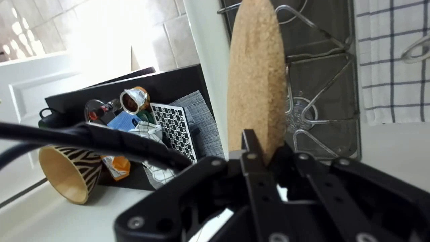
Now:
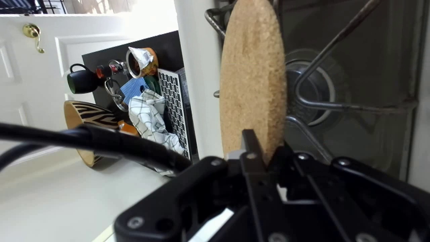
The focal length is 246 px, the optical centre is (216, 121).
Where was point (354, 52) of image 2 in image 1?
[327, 92]
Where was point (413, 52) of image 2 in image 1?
[354, 91]
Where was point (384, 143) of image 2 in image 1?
[347, 134]
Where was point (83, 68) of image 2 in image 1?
[53, 111]
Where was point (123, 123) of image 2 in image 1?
[109, 156]
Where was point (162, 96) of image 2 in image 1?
[157, 124]
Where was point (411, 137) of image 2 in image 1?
[359, 129]
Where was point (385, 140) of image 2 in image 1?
[348, 132]
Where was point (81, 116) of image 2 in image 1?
[69, 157]
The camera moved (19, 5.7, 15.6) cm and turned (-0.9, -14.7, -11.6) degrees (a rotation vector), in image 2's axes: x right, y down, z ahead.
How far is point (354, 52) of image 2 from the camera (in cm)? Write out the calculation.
Match in image 1: (327, 92)
Lens distortion: small
Without the rotation = (327, 92) rotated by (0.9, 14.7, 11.6) degrees = (420, 117)
Parallax in x = 420 - 354 = 66 px
Pixels from centre = 420 - 216 = 204 px
Depth = (focal length * move right - pixels from centre * move ahead) / parallax = (246 * 19 - 204 * 15.6) / 66 = (4674 - 3182.4) / 66 = 1491.6 / 66 = 22.6 cm
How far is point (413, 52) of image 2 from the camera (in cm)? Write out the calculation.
Match in image 1: (354, 91)
Lens distortion: small
Without the rotation = (354, 91) rotated by (0.9, 14.7, 11.6) degrees = (458, 122)
Parallax in y = 122 - 52 = 70 px
Pixels from centre = 122 - 121 = 1 px
Depth = (focal length * move down - pixels from centre * move ahead) / parallax = (246 * 5.7 - 1 * 15.6) / 70 = (1402.2 - 15.6) / 70 = 1386.6 / 70 = 19.8 cm
